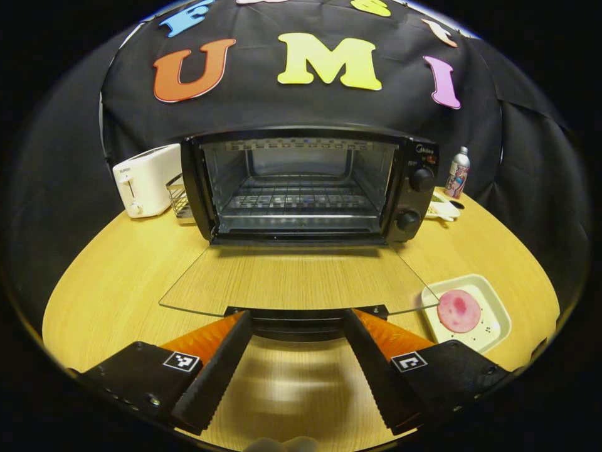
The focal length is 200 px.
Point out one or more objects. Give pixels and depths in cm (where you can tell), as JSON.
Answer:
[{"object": "black electric oven", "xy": [303, 182], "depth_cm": 40.7}, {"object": "white square plate", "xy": [495, 307]}, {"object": "small wire basket", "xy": [182, 201]}, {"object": "white toaster", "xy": [147, 179], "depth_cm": 31.1}, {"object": "round wooden table", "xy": [108, 283]}]

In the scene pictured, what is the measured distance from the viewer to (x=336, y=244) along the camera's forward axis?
0.271m

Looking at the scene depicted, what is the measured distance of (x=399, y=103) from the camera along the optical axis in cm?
47.3

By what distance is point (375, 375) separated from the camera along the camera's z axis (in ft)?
0.222

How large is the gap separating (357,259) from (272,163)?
29.4 centimetres

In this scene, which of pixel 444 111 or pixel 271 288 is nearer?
pixel 271 288

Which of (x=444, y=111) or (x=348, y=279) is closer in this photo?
(x=348, y=279)

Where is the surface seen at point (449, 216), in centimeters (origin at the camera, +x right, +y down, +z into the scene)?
(32.4, -2.5, 35.1)

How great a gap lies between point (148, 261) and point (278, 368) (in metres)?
0.269

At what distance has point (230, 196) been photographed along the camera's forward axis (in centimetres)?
31.0

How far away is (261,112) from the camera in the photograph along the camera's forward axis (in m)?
0.485

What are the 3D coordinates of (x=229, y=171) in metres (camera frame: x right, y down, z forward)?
(-0.115, -0.101, 0.300)

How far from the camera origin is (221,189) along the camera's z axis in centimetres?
27.4

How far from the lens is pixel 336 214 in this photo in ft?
0.925

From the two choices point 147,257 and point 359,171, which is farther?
point 359,171

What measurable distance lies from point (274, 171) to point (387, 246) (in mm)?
293

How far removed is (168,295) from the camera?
0.204 metres

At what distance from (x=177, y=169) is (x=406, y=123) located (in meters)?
0.703
